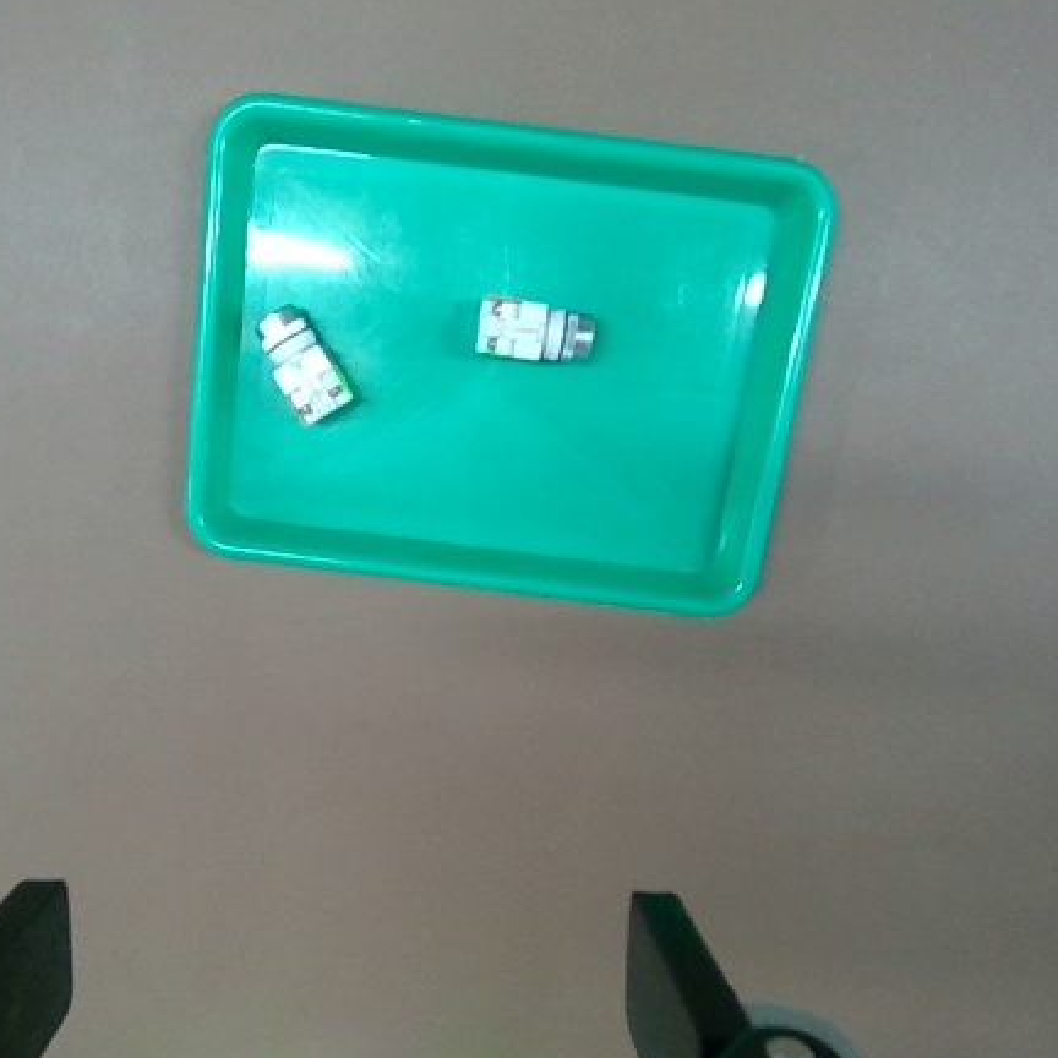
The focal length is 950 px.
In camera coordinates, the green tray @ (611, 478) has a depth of 22.3 inches.
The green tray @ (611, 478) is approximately 13.1 inches in width.
